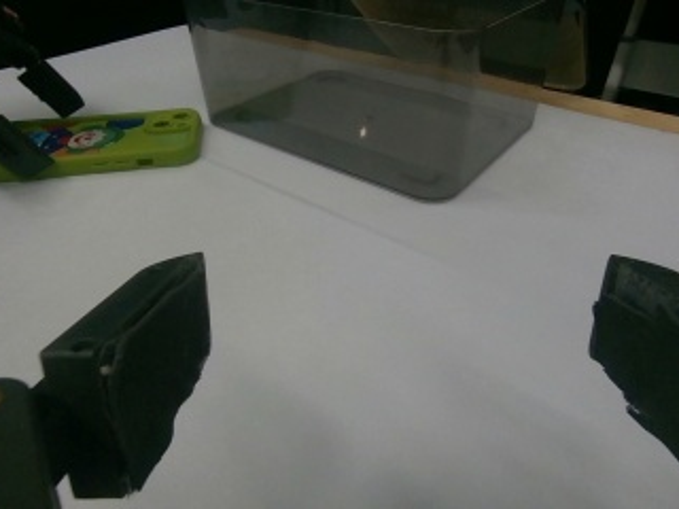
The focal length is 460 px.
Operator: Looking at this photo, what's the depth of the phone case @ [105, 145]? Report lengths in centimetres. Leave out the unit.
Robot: 32.9
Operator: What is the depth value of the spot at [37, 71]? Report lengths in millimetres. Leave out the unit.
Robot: 341
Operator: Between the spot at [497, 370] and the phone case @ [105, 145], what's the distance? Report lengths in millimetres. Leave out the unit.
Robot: 298
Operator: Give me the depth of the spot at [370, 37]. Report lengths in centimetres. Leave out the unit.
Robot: 24.6
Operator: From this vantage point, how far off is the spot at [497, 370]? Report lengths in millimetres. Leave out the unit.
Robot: 186
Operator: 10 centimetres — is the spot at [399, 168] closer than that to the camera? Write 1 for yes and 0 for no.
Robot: 0
